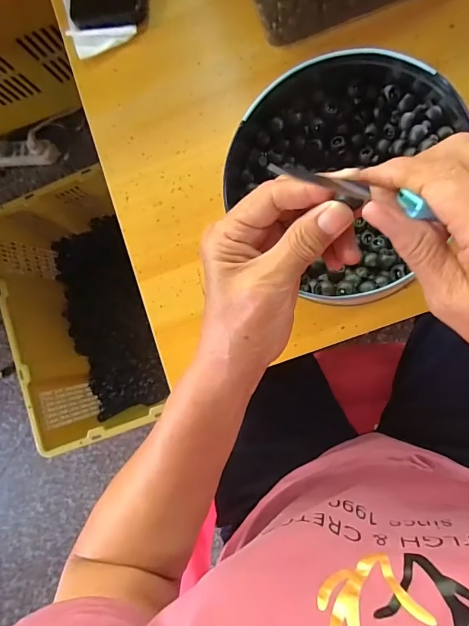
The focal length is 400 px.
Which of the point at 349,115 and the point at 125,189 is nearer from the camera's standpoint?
the point at 349,115

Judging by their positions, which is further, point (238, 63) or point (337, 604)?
point (238, 63)

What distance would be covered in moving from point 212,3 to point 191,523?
0.486 metres

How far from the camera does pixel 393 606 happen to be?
19.2 centimetres

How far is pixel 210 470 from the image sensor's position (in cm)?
30.6

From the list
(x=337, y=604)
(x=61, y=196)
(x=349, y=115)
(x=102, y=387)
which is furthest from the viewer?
(x=102, y=387)

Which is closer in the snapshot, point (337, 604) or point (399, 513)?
point (337, 604)

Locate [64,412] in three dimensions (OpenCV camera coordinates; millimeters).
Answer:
(-316, 187, 794)

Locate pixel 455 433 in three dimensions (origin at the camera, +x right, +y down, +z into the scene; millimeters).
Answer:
(242, 131, 416)

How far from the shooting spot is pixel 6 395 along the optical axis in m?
1.054

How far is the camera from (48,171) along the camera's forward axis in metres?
1.059

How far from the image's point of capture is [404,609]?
0.189 meters

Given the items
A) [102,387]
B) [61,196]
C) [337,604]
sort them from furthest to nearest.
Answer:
[102,387] > [61,196] > [337,604]

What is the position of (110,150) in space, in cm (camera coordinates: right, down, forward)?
(-12.4, -16.6, 41.4)

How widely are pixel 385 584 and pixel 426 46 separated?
43.3 cm

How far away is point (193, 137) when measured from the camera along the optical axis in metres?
0.401

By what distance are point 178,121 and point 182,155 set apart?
1.43 inches

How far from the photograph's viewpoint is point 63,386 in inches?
32.74

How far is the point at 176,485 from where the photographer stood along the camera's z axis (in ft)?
0.975

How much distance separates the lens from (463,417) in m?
0.414

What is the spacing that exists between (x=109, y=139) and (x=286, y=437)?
387 mm

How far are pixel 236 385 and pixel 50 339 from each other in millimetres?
689

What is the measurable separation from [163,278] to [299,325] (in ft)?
0.468
